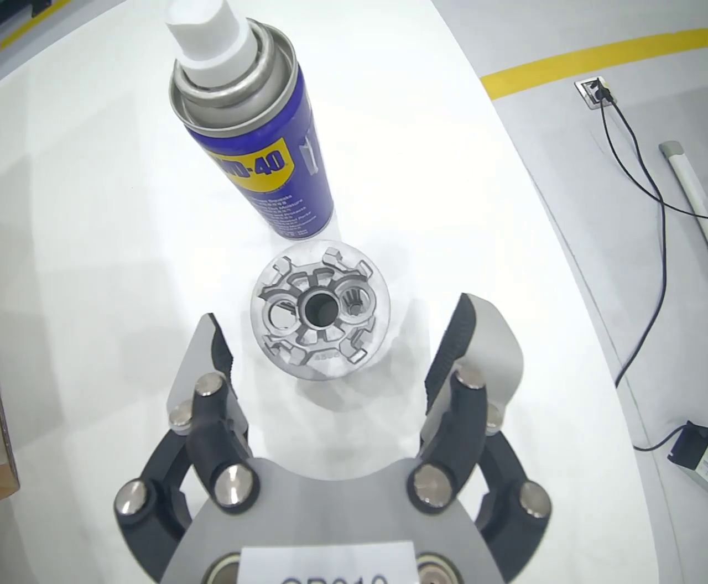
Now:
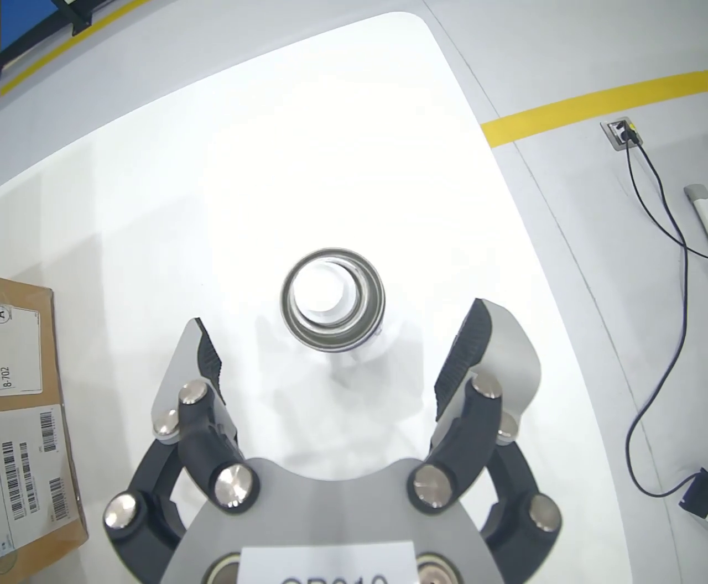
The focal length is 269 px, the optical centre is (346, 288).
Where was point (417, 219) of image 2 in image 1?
[373, 101]
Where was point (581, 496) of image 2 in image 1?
[573, 391]
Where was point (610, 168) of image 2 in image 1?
[585, 127]
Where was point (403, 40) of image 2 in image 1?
out of view
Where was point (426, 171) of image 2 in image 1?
[381, 52]
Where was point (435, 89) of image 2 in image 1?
out of view
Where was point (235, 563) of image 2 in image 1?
on the gripper
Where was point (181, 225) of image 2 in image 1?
[112, 131]
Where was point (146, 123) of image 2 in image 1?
[82, 39]
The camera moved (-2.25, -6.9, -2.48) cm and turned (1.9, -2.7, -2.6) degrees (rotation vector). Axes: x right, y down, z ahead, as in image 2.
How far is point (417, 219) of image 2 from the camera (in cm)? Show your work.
Same point in image 1: (373, 101)
Lens distortion: too large to triangulate
Depth by eye ≈ 20.7 cm
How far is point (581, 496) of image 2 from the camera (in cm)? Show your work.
Same point in image 1: (573, 391)
Lens distortion: too large to triangulate
Depth by eye ≈ 16.4 cm
